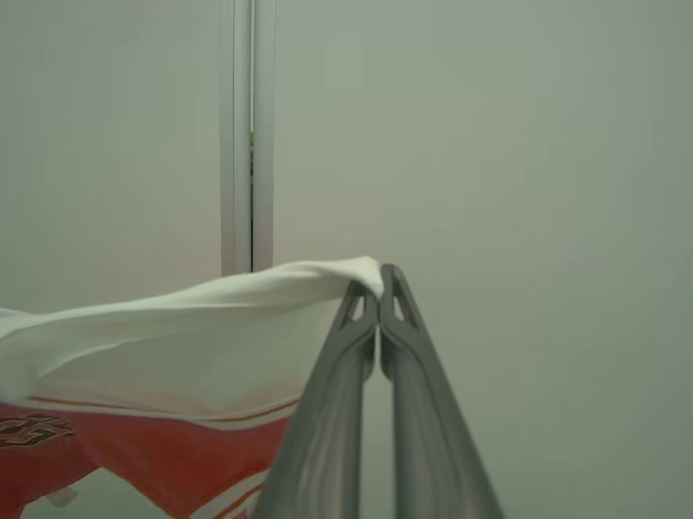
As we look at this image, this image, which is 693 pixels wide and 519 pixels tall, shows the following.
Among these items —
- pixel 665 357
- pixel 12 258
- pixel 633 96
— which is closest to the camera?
pixel 633 96

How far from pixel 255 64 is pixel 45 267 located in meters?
0.428

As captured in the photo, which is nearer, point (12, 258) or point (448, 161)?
point (448, 161)

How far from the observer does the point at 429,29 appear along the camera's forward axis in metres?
0.431

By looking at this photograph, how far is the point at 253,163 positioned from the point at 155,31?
8.29 inches

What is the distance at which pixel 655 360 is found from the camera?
18.64 inches

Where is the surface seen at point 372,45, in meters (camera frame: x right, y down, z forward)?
(0.034, -0.277, 0.446)

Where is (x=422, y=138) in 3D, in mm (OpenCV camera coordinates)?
(102, -162, 461)

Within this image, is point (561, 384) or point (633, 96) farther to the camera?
point (561, 384)

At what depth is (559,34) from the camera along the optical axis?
41.1cm

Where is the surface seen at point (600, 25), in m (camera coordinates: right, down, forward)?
(0.322, -0.299, 0.402)

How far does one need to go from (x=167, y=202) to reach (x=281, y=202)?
16.1cm

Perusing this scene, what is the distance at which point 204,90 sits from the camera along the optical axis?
0.485 meters

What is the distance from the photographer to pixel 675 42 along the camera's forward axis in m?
0.393

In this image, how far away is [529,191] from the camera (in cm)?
45.6

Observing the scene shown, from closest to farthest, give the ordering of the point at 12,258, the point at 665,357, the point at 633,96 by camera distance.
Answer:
the point at 633,96 → the point at 665,357 → the point at 12,258

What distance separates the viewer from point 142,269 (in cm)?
53.7

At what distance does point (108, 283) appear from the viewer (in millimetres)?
544

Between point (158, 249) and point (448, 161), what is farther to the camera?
point (158, 249)

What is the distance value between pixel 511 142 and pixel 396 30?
0.207 metres

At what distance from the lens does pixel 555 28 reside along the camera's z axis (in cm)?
41.0

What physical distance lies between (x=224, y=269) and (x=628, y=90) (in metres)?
0.600

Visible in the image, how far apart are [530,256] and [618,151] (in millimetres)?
181
